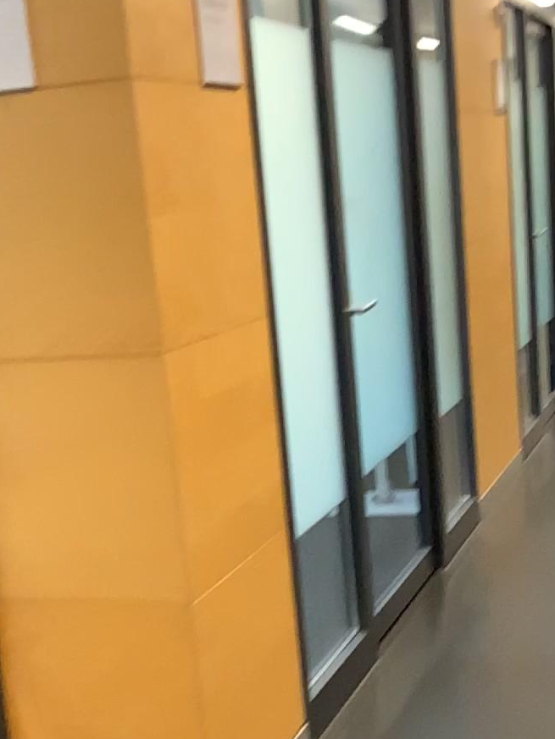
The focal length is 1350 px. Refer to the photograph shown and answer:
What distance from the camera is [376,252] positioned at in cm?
422

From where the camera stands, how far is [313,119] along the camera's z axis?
144 inches

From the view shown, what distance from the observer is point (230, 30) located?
292 cm

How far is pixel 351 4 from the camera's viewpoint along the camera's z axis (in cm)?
409

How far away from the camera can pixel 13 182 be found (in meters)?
2.59

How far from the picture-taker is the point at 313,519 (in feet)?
11.4

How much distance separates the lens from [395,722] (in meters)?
3.44

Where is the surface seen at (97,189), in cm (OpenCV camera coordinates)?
(-33, -33, 253)

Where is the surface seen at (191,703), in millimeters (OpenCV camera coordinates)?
(-171, 669, 2670)

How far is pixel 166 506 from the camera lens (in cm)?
260

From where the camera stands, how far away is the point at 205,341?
9.10 feet
